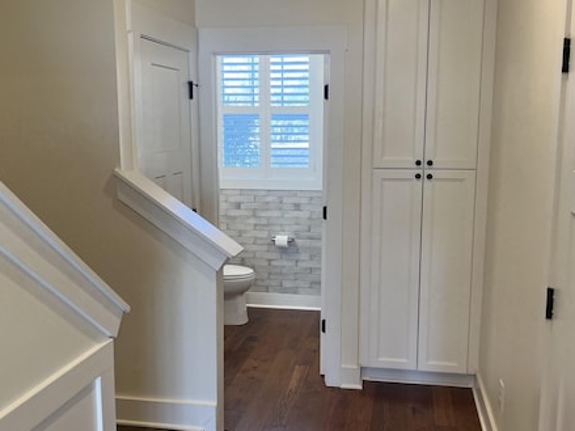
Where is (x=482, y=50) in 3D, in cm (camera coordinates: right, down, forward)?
(106, -89, 307)

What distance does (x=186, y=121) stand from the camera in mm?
3186

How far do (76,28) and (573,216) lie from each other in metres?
2.07

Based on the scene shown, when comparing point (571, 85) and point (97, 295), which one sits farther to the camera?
point (571, 85)

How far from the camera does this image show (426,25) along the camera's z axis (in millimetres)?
3098

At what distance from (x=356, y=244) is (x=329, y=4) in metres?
1.34

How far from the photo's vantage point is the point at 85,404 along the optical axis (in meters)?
1.35

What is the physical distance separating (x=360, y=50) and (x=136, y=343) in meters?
1.91

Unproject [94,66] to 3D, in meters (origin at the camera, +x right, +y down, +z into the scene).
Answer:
(-0.82, -0.64, 2.46)

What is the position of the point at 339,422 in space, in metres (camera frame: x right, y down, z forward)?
(0.28, 1.09, 3.01)

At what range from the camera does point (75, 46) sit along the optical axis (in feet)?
8.10

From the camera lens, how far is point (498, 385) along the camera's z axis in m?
2.67

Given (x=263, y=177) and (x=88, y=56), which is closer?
(x=88, y=56)

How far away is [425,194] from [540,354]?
58.8 inches

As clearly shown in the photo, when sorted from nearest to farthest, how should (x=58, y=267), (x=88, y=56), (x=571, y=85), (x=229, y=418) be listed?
(x=58, y=267), (x=571, y=85), (x=88, y=56), (x=229, y=418)

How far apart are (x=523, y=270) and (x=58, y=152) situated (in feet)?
6.62

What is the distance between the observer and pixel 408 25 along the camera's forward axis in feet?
10.2

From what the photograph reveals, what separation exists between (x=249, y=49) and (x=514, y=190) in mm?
1651

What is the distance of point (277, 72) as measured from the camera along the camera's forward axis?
15.6 ft

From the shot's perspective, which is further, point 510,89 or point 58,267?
point 510,89

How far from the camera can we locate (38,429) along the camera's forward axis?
1.17m

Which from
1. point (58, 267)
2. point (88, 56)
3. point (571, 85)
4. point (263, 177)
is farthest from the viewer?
point (263, 177)

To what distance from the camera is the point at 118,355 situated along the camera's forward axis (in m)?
2.65
